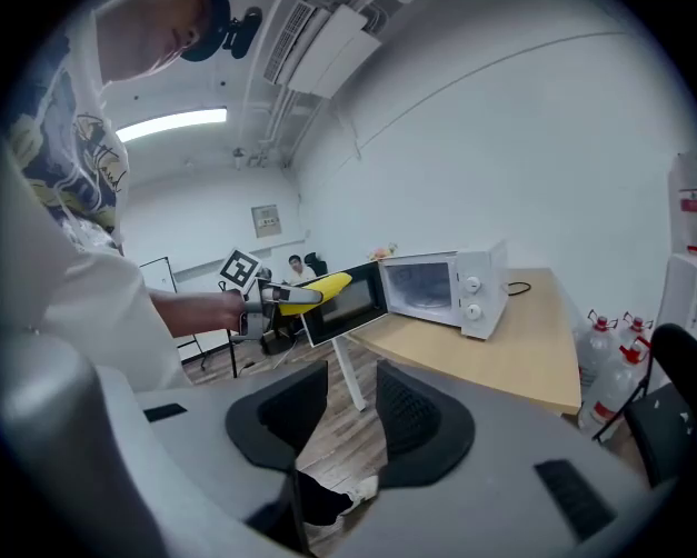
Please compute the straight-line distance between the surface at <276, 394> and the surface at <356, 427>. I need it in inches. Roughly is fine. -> around 47 inches
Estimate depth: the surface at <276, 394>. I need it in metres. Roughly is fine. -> around 0.06 metres
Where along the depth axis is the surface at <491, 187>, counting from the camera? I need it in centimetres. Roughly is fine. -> around 77 centimetres
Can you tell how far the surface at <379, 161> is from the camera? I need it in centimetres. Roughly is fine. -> around 137 centimetres
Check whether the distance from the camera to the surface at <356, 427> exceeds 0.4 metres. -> yep
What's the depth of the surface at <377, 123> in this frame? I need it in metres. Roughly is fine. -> around 1.23 metres
